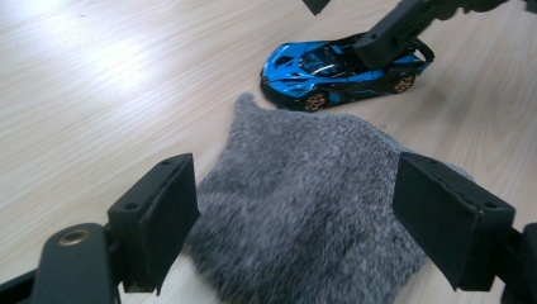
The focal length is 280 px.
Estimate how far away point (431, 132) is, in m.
0.23
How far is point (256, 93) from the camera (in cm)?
24.1
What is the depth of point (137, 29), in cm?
28.6
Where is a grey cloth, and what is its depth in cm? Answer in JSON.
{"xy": [299, 240], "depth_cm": 12.6}
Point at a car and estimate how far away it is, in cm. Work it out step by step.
Location: (318, 77)
Edges: (262, 82), (434, 59)
Size in the image = sqrt((434 - 262)^2 + (82 - 59)^2) = 174 px
True size: about 15.2 cm
Distance = focal length * true size / size in the image = 280 * 15.2 / 174 = 24.5 cm
